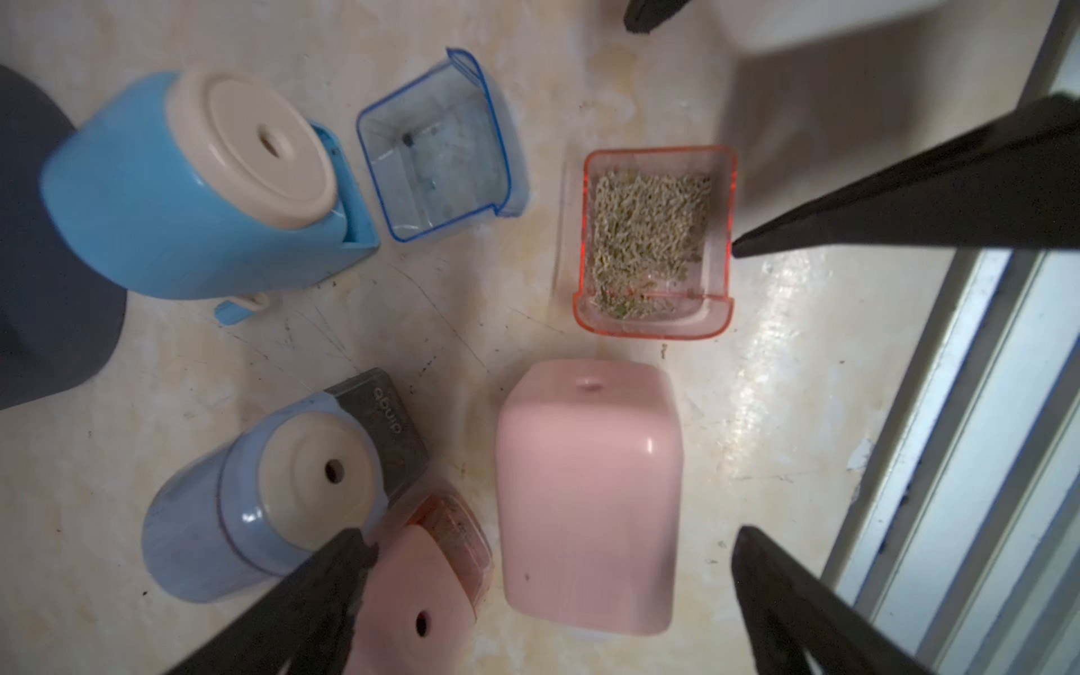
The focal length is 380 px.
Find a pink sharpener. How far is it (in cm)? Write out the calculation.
Position in the image: (590, 432)
Edges: (497, 489), (679, 501)
Apparent size = sqrt((679 - 497)^2 + (501 - 489)^2) = 182 px
True size: about 5.2 cm
Distance from the camera = focal length * true size / apparent size = 380 * 5.2 / 182 = 10.9 cm
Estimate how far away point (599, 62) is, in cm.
15.3
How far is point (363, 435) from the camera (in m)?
0.157
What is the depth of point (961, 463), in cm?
15.3
